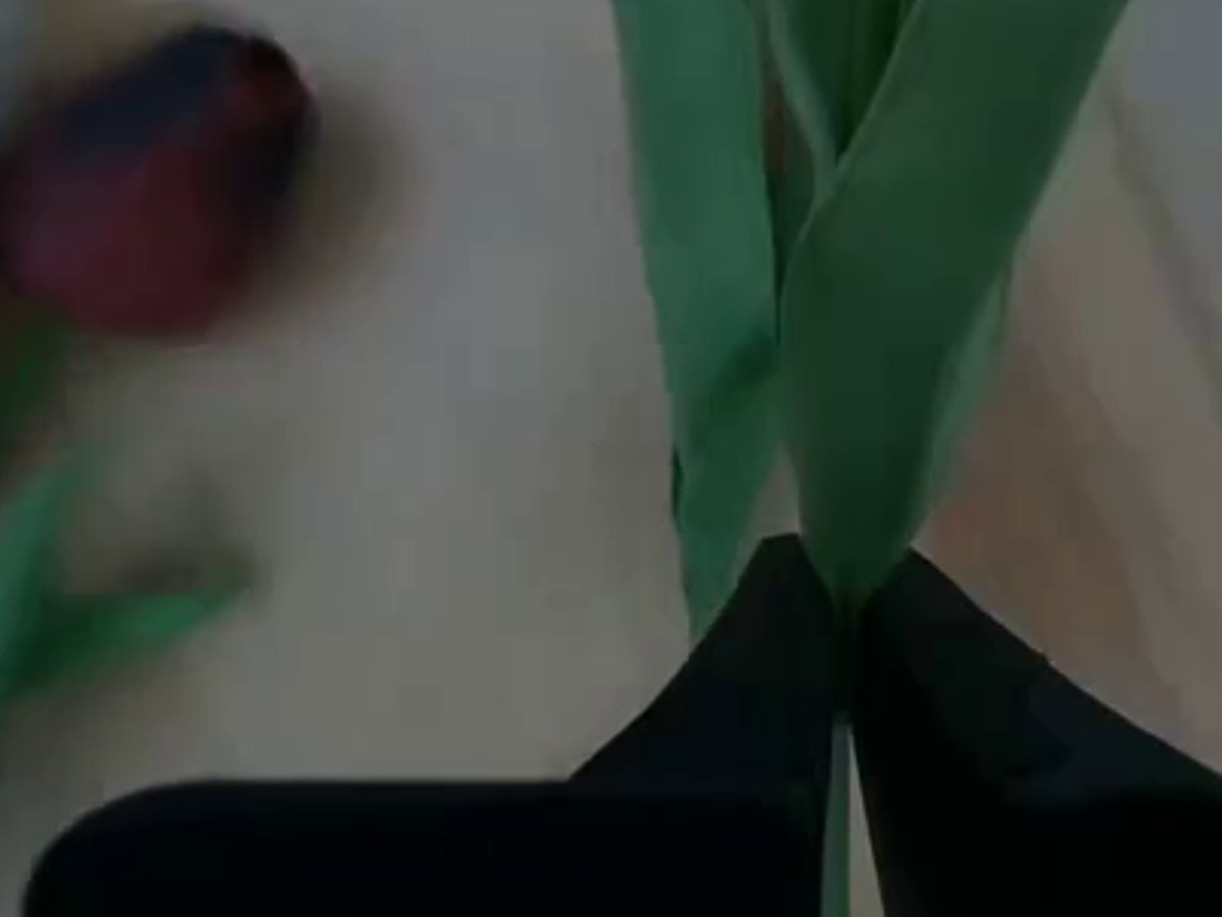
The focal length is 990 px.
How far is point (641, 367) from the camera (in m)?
0.146
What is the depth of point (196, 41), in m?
0.125
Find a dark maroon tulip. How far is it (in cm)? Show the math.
Position in the image: (144, 181)
Endpoints: (75, 317), (229, 30)
Size in the image = sqrt((229 - 75)^2 + (317 - 30)^2) = 326 px
Physical size: about 4.1 cm
Distance = focal length * physical size / size in the image = 990 * 4.1 / 326 = 12.5 cm
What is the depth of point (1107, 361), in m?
0.138
